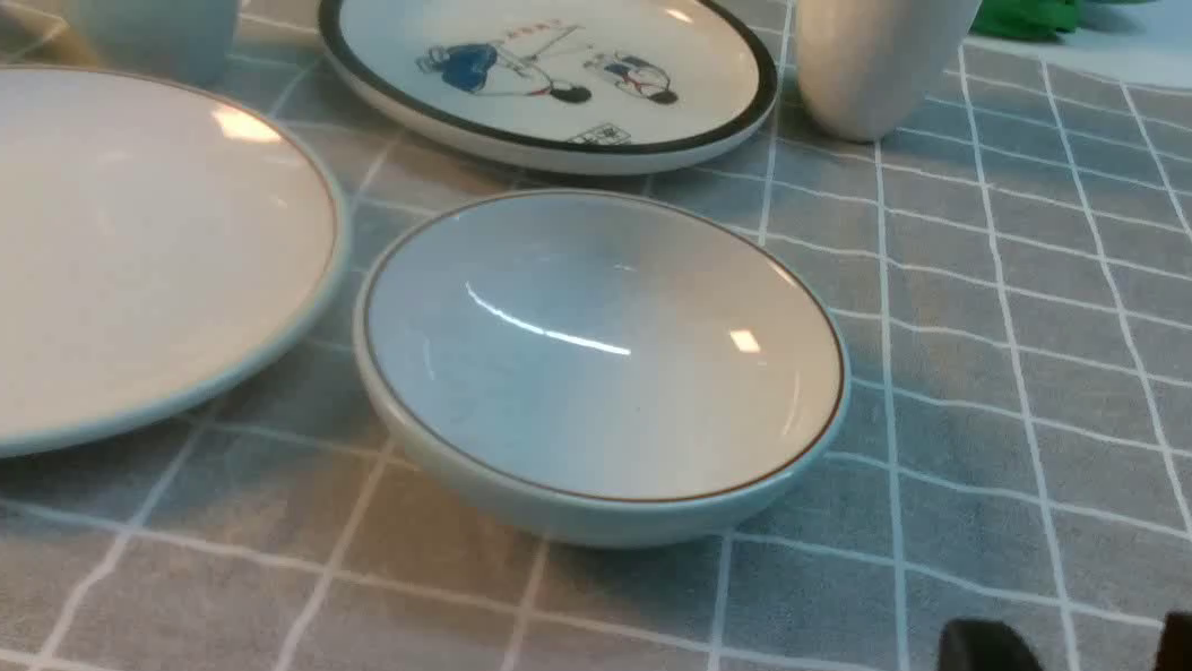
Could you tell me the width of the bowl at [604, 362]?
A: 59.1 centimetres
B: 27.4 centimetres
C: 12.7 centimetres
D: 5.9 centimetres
C
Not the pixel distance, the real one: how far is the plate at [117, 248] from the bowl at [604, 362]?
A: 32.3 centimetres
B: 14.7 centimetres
B
